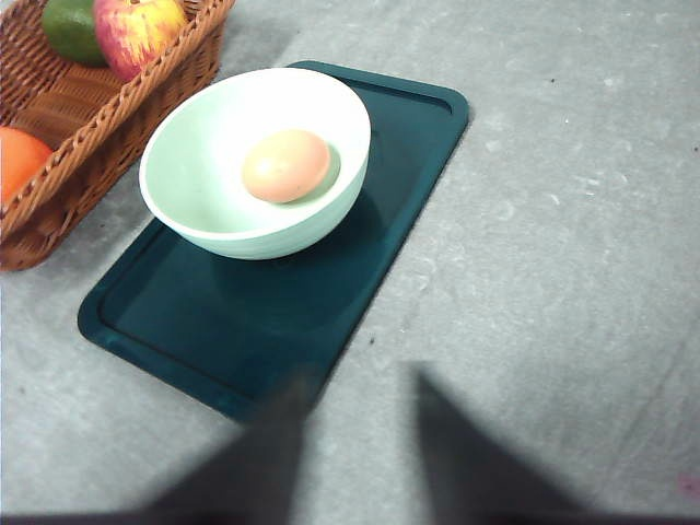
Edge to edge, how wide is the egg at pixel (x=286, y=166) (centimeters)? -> around 5.7 centimeters
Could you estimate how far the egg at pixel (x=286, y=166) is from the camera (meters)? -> around 0.301 meters
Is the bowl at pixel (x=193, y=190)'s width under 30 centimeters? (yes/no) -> yes
